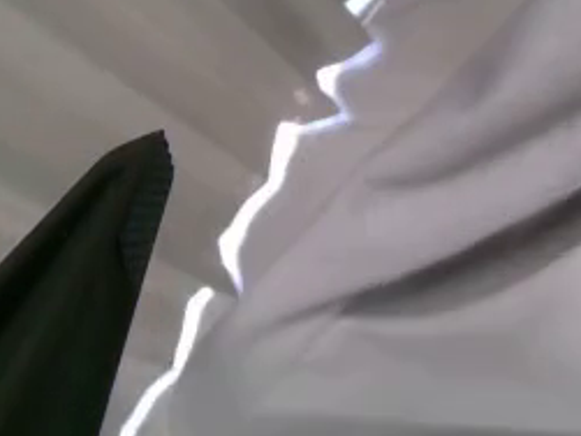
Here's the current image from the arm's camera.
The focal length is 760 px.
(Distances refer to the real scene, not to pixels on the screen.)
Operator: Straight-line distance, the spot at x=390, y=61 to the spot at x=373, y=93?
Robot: I'd say 8 centimetres.
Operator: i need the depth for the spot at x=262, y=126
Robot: Around 152 centimetres.
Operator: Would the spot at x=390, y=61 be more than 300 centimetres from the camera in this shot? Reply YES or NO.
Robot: NO.
